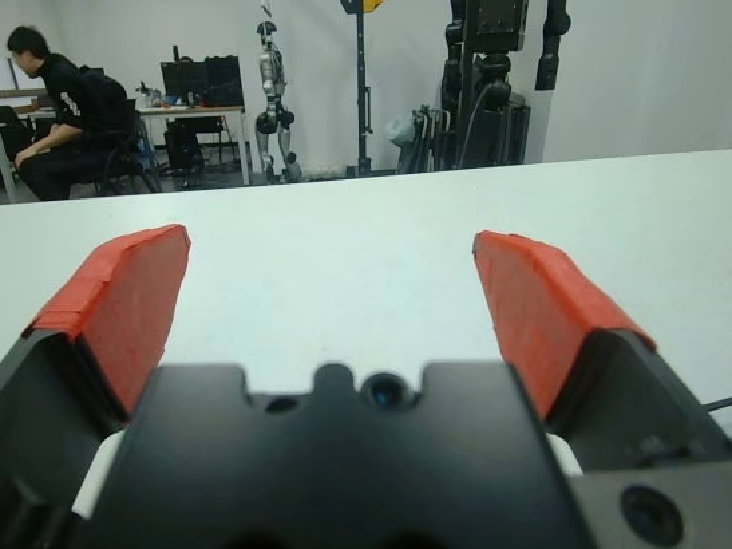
From the viewpoint of this photo, the point at column 269, row 19 is 3.0 meters away.
The camera is separated from the point at column 256, row 97 by 3.3 meters.
Between the point at column 240, row 197 and the point at column 311, row 118, the nearer to the camera turns out to be the point at column 240, row 197.
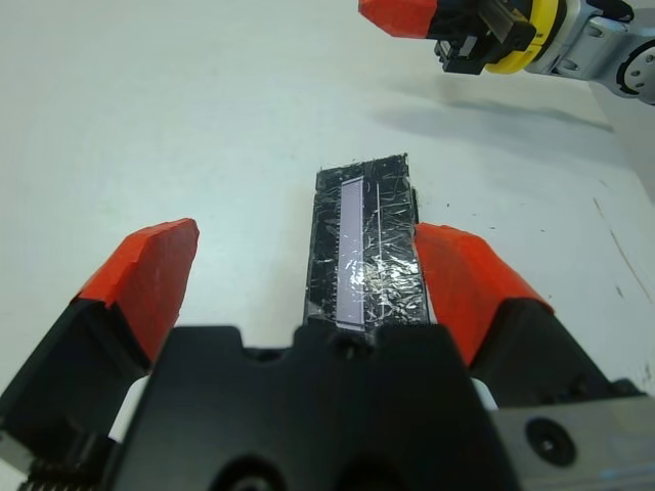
From the viewpoint of this photo, the point at column 442, row 180 is 0.2 meters away.
The camera is separated from the point at column 336, row 61 by 0.3 meters.
Between the point at column 68, row 421 and the point at column 176, row 86, the nearer to the camera turns out to be the point at column 68, row 421.
